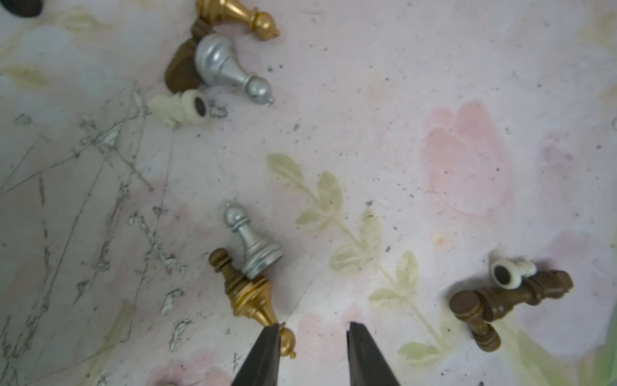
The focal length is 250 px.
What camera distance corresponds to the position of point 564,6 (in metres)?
0.150

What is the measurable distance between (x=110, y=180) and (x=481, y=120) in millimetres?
224

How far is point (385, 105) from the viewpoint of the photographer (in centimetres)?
15.1

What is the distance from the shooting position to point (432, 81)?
0.495 ft

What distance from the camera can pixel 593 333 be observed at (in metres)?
0.155

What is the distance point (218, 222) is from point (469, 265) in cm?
15.6

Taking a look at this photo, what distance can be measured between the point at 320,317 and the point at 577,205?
0.569ft

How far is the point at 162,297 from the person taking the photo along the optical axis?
0.153m

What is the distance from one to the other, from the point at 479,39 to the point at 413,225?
0.112m

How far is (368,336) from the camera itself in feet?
0.271

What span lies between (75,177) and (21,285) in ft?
0.227

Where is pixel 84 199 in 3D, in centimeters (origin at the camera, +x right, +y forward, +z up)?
(-13.2, 15.2, -0.4)

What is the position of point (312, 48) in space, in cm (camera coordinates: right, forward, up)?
(0.2, 15.0, 8.0)

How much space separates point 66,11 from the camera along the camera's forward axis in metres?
0.149

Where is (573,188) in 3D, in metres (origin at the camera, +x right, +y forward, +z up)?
(0.165, 0.153, 0.002)

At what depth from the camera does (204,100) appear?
0.475ft

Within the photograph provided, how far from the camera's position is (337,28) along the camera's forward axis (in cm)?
15.0

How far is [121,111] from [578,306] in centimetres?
30.2
